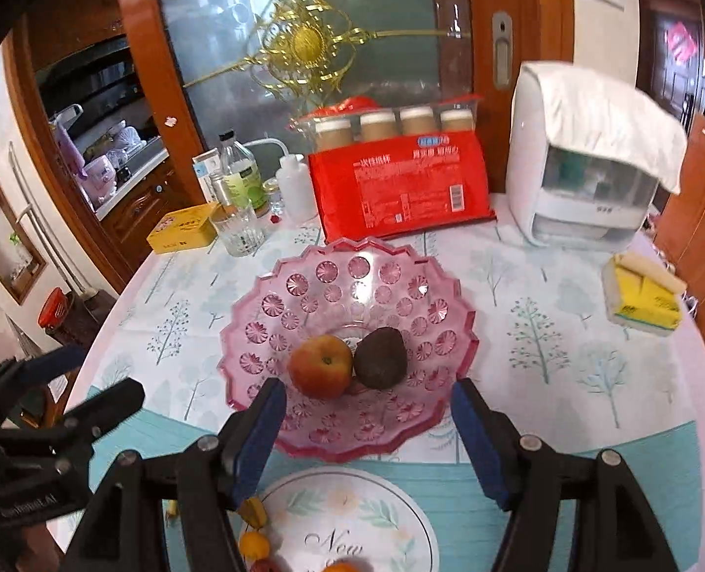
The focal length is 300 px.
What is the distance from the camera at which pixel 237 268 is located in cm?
51.5

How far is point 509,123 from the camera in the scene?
455 mm

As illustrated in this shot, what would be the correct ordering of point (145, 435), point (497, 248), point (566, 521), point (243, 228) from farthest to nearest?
point (243, 228) → point (497, 248) → point (145, 435) → point (566, 521)

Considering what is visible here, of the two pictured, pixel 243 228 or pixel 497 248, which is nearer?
pixel 497 248

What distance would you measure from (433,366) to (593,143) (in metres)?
0.349

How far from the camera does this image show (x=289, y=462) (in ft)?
0.919

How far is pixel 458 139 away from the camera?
409mm

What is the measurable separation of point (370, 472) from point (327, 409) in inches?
3.25

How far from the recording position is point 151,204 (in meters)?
1.331

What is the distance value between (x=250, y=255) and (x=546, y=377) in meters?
0.513

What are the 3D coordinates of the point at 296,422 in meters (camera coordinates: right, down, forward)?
(-0.057, 0.135, 0.272)

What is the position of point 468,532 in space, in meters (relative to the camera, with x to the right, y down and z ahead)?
(0.109, 0.236, 0.200)

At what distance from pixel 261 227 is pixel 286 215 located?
5.7cm

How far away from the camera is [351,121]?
0.409 meters

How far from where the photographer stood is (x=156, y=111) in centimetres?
52.3

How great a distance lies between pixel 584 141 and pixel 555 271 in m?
0.213

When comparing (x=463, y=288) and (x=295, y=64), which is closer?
(x=463, y=288)

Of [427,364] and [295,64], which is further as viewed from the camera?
[295,64]

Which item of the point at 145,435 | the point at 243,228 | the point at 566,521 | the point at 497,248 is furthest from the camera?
the point at 243,228

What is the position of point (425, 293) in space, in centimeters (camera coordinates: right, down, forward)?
(8.8, 0.9, 35.3)

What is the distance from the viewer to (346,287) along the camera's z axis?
0.404 meters

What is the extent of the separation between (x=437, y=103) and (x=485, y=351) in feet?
1.262

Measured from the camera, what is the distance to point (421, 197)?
0.446m
